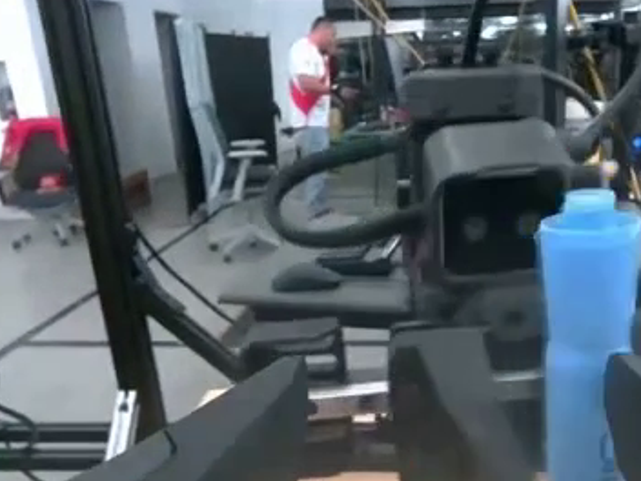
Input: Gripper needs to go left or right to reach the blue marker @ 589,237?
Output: Looks like right.
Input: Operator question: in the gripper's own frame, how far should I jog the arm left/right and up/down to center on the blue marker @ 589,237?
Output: Move 0.9 inches right and 1.0 inches up.
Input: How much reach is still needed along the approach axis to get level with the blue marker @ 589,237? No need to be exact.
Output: Close to 1 centimetre.
